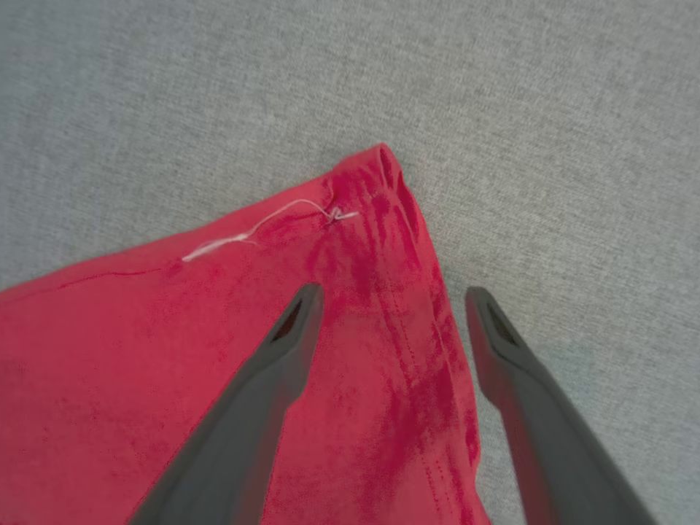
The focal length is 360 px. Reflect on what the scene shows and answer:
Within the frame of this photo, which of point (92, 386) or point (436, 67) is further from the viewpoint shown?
point (92, 386)

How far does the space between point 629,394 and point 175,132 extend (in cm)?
20.5

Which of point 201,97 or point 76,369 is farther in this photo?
point 76,369

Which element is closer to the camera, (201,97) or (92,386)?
(201,97)

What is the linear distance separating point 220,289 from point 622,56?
0.173 meters

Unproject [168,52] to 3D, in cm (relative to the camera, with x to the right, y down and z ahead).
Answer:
(-6.7, -7.8, 13.4)

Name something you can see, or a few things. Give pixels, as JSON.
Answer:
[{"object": "loose white thread", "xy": [239, 238]}]

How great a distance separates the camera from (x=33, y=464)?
168mm

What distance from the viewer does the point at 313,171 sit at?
0.439 feet

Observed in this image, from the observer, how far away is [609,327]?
130 millimetres

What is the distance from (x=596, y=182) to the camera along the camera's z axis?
123 mm

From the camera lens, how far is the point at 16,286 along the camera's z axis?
15.6 cm

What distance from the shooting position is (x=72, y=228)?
0.149 metres

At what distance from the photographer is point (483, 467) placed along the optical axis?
146 mm

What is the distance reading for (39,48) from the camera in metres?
0.140

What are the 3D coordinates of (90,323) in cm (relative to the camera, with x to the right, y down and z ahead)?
(-10.6, 2.5, 15.3)

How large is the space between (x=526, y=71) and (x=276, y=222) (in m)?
0.106

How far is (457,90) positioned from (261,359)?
0.364 feet
